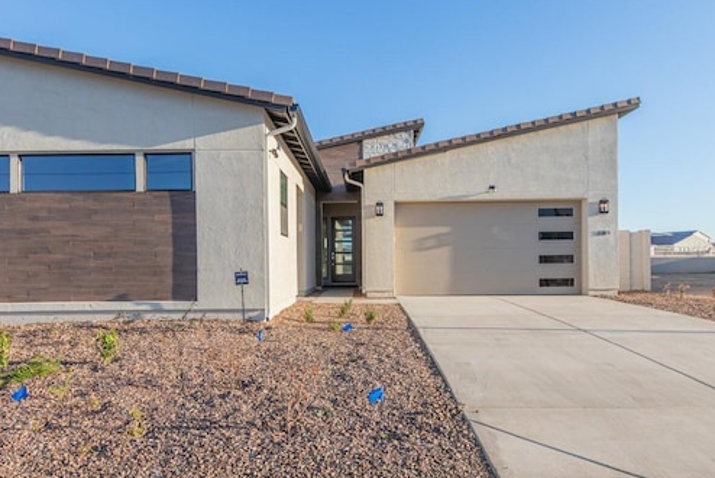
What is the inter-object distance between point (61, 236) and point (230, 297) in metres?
2.91

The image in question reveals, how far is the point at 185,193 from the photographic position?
781cm

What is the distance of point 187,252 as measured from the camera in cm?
779

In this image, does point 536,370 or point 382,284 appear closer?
point 536,370

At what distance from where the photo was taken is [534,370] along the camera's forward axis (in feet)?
17.0

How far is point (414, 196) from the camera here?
12.0m

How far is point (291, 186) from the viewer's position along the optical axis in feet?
35.5

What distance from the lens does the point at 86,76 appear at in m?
7.76

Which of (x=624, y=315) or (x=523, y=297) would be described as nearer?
(x=624, y=315)

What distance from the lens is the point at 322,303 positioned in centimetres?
1070

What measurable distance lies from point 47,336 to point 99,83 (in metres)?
4.07

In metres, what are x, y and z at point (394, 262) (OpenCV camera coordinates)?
(0.96, 0.63, 12.20)

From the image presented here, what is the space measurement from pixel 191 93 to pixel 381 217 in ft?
18.7

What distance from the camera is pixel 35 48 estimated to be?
752 centimetres

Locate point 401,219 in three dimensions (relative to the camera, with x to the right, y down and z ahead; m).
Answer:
(1.15, -0.50, 12.33)

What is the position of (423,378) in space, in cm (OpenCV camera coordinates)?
(68, 144, 481)

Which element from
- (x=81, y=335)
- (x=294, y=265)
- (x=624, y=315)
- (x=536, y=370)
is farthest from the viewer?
(x=294, y=265)

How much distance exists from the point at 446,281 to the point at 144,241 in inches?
294

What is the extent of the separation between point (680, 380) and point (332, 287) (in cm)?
1136

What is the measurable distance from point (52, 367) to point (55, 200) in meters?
3.77

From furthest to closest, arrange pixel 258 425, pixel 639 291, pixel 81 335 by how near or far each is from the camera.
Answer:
pixel 639 291 > pixel 81 335 > pixel 258 425

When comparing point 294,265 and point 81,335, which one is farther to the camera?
point 294,265

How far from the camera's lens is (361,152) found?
1645cm
